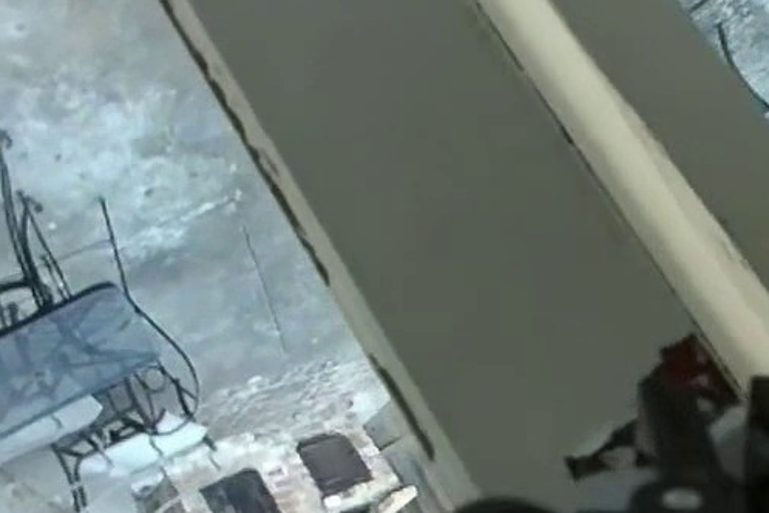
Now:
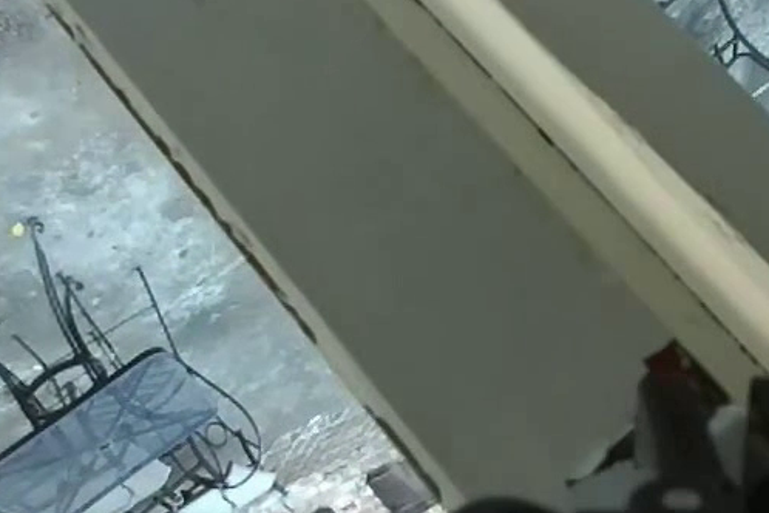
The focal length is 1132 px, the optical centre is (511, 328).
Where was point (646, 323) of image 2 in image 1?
[671, 314]
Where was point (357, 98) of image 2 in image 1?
[414, 64]
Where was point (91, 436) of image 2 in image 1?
[27, 361]
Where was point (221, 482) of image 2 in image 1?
[151, 428]
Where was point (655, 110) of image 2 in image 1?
[679, 124]
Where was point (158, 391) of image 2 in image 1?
[102, 327]
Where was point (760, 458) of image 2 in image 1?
on the gripper
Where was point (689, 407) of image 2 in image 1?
on the gripper
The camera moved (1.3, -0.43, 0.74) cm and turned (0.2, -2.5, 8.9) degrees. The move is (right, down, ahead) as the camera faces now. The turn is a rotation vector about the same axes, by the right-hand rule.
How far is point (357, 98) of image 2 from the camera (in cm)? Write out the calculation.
In image 1: (414, 64)
Lens distortion: small
Without the rotation = (414, 64) rotated by (-0.2, 2.5, -8.9) degrees = (424, 83)
Shift in x = 424 - 357 = 67 px
Pixels from centre = 424 - 511 = -87 px
Depth = (focal length * move right - pixels from centre * move ahead) / shift = (1132 * 1.3 - (-87) * 0.74) / 67 = (1471.6 - (-64.38)) / 67 = 1535.98 / 67 = 22.9 cm
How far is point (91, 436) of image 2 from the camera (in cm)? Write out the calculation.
In image 1: (27, 361)
Lens distortion: small
Without the rotation = (27, 361) rotated by (-0.2, 2.5, -8.9) degrees = (95, 434)
Shift in x = 95 - 91 = 4 px, too small to triangulate
Estimated depth: about 366.7 cm
